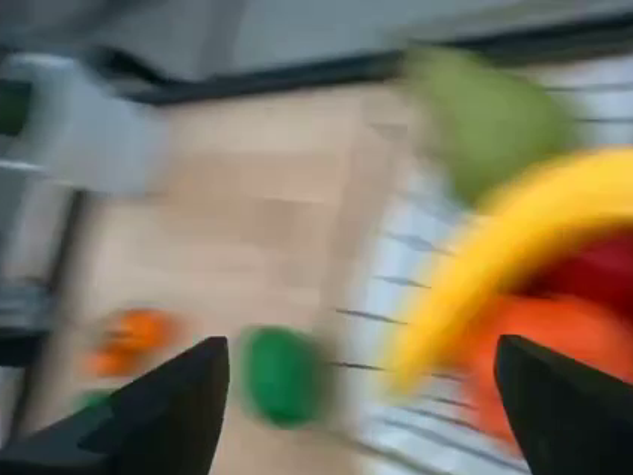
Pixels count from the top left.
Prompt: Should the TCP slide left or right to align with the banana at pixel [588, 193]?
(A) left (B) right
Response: B

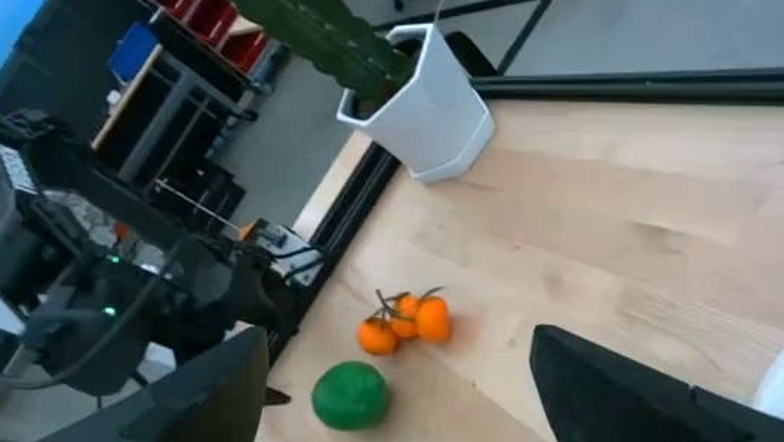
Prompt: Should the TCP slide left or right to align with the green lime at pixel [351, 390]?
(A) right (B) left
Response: B

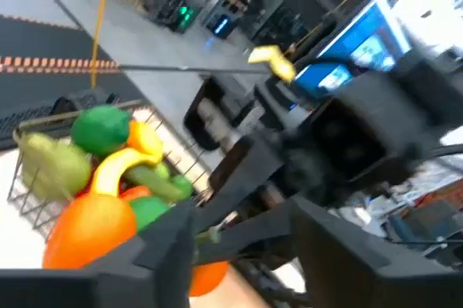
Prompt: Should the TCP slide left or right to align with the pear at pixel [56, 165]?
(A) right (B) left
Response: B

